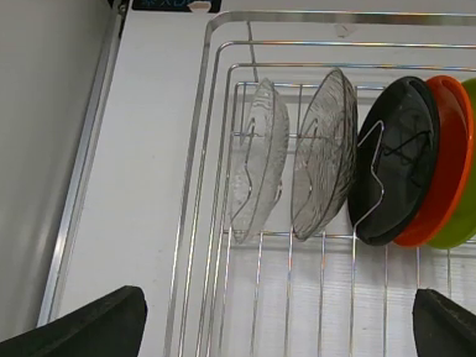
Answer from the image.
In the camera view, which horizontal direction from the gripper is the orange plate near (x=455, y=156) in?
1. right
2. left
1
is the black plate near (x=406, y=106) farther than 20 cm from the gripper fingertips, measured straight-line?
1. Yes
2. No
1
